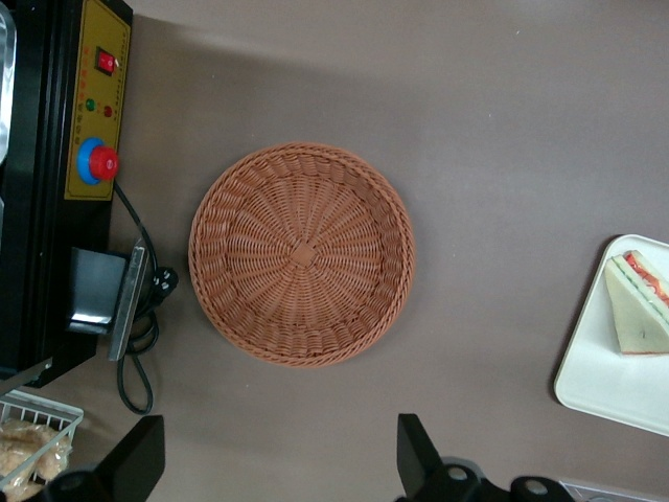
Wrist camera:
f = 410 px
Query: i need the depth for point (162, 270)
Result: Depth: 55.5cm.
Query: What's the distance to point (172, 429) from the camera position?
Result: Roughly 60.4cm.
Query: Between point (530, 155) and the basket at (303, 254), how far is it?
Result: Approximately 33.8cm.
